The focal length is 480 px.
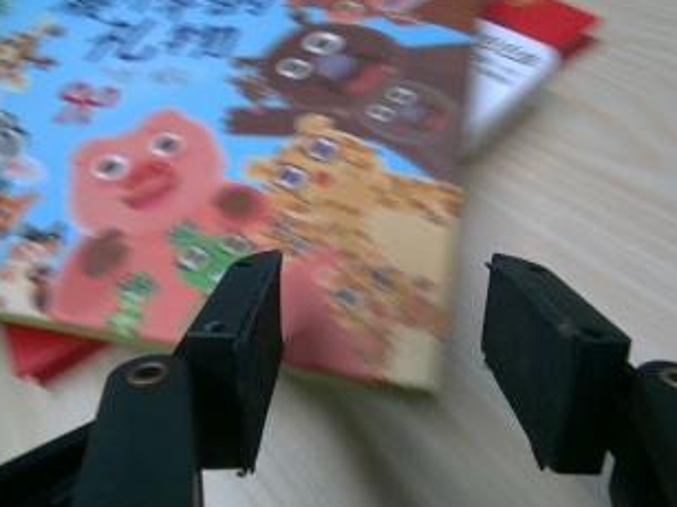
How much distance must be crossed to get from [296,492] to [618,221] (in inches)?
4.90

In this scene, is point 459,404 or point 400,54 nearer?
point 459,404

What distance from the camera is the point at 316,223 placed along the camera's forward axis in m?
0.11

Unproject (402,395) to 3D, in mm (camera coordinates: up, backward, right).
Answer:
(-38, -127, 17)

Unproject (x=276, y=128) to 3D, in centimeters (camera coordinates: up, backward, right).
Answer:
(3.4, -13.1, -1.7)

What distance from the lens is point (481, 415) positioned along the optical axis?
122 mm

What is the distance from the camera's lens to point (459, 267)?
5.84 inches

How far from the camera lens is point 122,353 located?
0.475 ft

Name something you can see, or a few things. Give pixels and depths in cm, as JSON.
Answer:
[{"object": "red book", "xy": [532, 23], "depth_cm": 19.7}]

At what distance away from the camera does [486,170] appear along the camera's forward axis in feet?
0.56

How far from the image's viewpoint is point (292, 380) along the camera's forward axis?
0.438 ft

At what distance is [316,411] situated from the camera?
0.13 metres

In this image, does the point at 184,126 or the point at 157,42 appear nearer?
the point at 184,126

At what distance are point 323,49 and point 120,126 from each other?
68 millimetres

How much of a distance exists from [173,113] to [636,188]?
5.75 inches

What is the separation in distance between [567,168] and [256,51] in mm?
111

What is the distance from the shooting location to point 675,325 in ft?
0.42

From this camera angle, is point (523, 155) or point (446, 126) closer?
point (446, 126)
